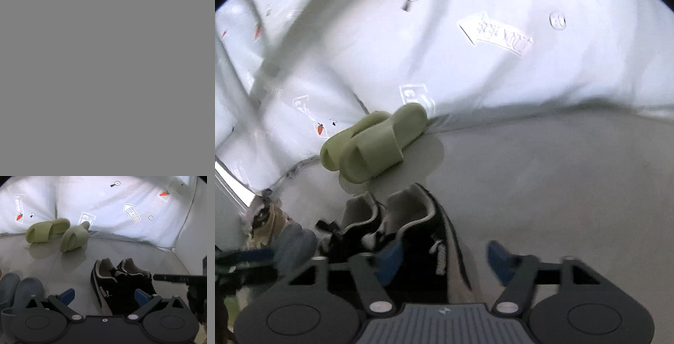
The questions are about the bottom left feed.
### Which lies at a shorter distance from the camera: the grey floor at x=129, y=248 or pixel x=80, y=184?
Pixel x=80, y=184 sits closer.

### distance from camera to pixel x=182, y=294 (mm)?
Roughly 340 millimeters.

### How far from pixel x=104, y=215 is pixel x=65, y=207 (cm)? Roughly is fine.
Just about 22 centimeters.

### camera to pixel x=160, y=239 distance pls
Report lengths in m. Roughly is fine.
It's about 0.60 meters away.

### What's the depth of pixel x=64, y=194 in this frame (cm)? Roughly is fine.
Around 37 centimeters.

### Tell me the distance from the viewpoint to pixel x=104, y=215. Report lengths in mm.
486 millimeters, roughly.

